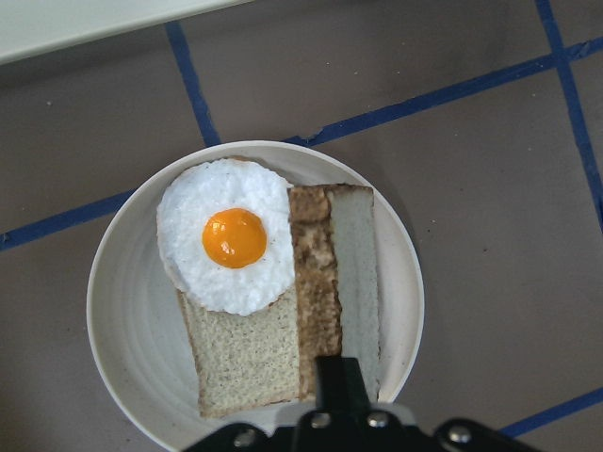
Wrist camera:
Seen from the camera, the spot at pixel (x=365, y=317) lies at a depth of 0.196 meters.
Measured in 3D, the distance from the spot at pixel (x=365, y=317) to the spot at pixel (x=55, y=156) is 0.214 meters.
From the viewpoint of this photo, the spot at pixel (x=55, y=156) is 0.272 meters away.
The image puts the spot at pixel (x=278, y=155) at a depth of 0.264 meters.
